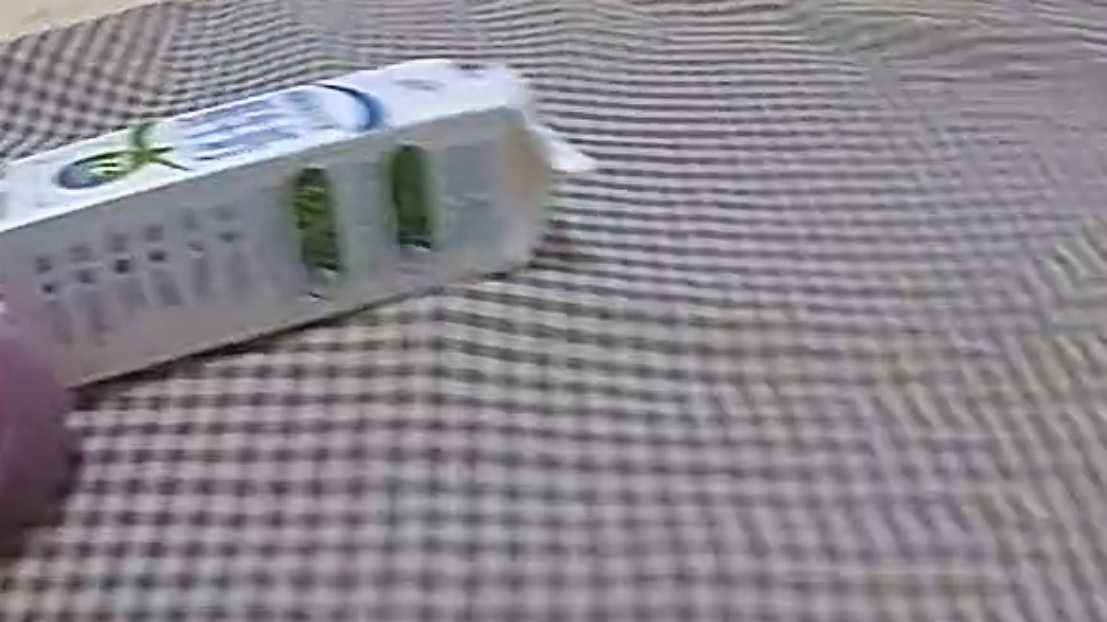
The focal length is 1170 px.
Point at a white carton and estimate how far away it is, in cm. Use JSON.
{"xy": [281, 209], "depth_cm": 40.6}
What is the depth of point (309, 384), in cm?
42.7
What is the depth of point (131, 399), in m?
0.428
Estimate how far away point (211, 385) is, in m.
0.430
